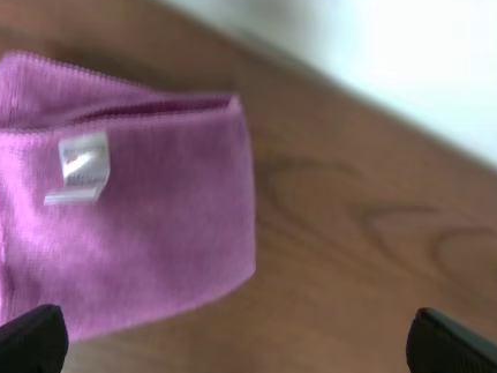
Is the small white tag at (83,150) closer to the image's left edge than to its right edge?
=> Yes
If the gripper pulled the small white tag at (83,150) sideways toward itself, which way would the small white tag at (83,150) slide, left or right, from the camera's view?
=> Right
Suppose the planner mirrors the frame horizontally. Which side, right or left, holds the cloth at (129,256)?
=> Right
